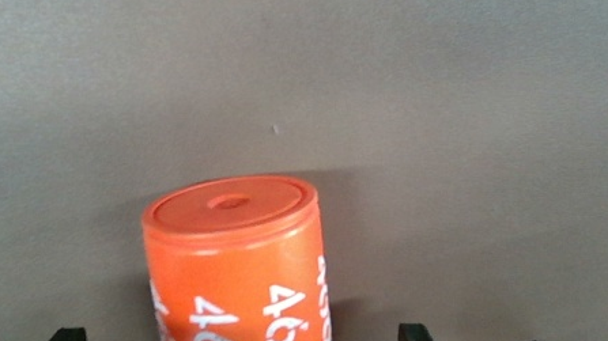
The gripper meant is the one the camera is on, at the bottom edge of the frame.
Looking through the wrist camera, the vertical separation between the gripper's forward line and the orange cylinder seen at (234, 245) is 4.1 centimeters up.
